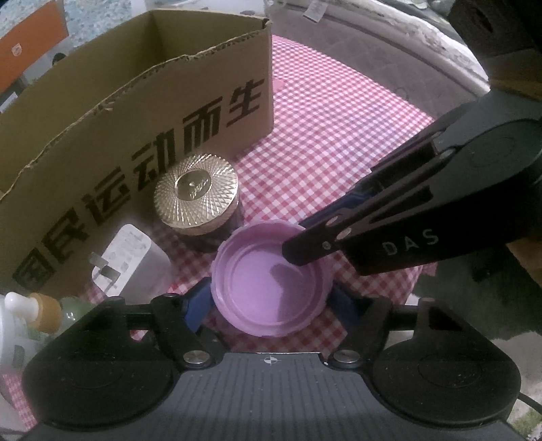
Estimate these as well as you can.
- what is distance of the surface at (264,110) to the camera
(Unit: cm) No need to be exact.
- 20 cm
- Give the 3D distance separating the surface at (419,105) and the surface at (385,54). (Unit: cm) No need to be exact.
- 14 cm
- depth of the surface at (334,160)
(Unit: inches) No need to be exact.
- 8 in
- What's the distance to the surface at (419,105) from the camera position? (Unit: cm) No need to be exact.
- 47 cm
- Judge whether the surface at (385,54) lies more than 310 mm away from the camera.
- Yep
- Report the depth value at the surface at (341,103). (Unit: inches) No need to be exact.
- 10 in
